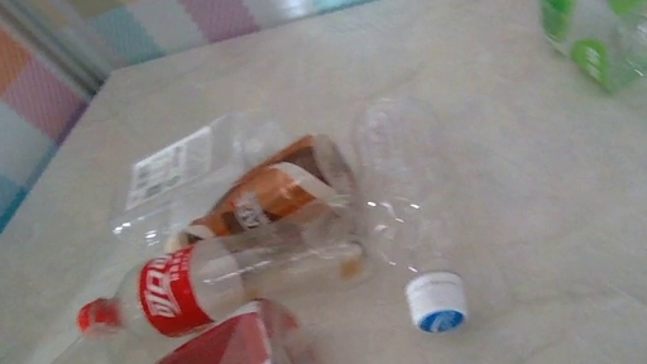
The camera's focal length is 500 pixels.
Which way, left or right in the image, would the blue cap located at (436, 302) be shoved if the red-label bottle located at (183, 287) were pushed straight into it?
Answer: Right.
In a Ken Burns effect going from the red-label bottle located at (183, 287) to the blue cap located at (436, 302), does the view drift left or right?
Answer: Right.
